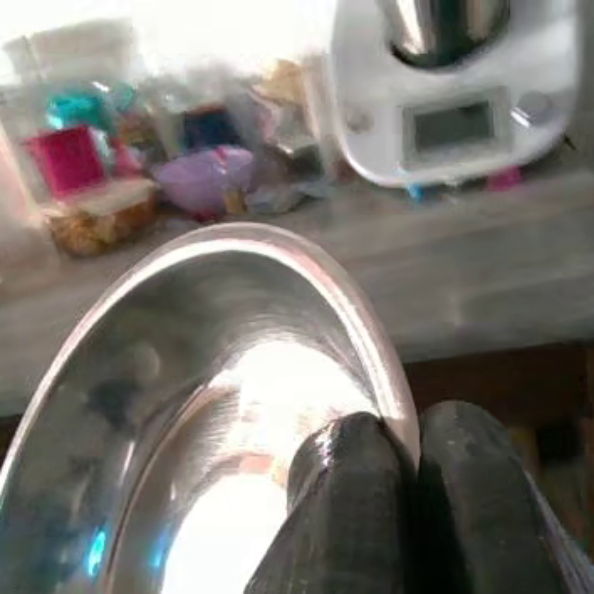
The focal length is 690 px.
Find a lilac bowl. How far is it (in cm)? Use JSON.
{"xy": [197, 180], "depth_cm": 90.5}
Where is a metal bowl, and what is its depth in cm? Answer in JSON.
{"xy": [140, 504], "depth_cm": 19.2}
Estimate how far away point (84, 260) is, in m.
0.869
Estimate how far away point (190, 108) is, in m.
1.020
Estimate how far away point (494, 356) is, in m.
0.443
